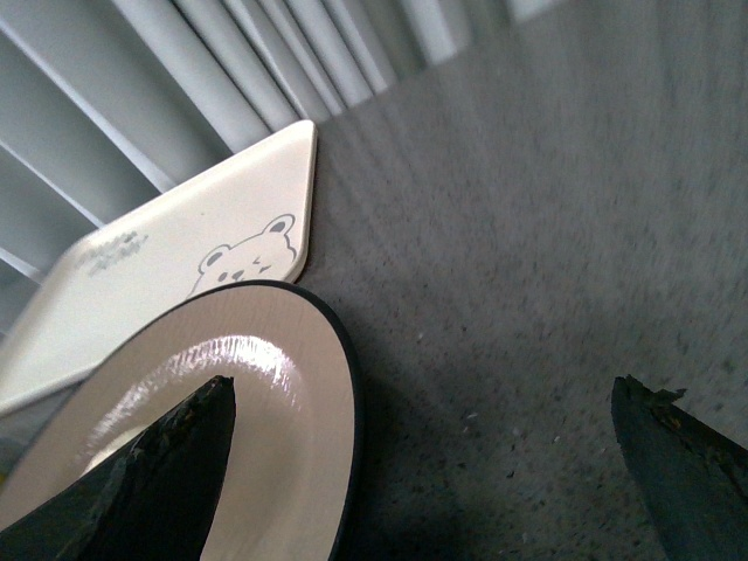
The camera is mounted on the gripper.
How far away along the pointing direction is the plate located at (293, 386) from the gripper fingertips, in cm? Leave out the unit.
10.1
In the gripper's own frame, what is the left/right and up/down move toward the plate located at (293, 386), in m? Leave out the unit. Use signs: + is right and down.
(-0.048, 0.090)
